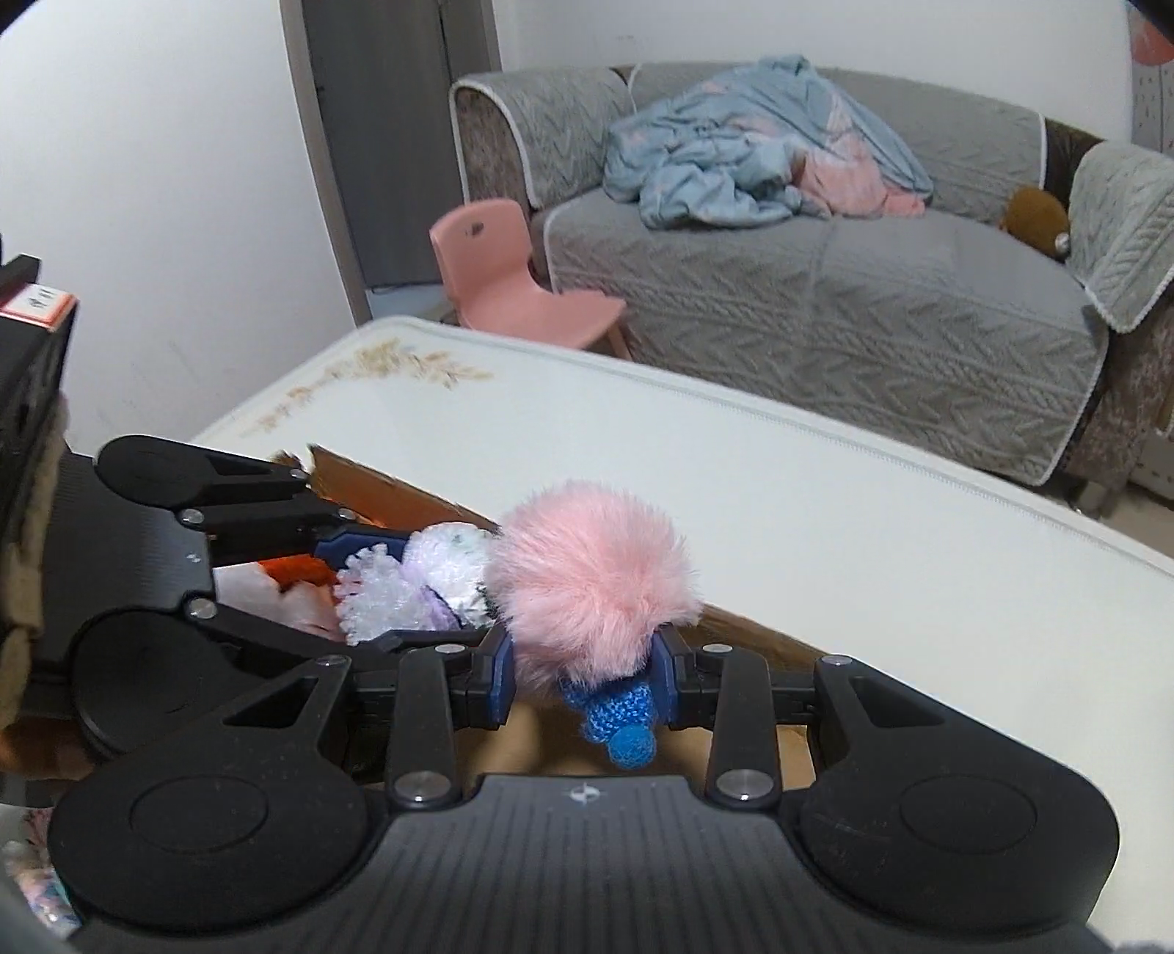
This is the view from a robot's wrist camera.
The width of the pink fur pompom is 50 millimetres.
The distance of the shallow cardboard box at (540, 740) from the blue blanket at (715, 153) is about 1145 millimetres.
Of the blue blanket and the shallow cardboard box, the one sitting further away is the blue blanket.
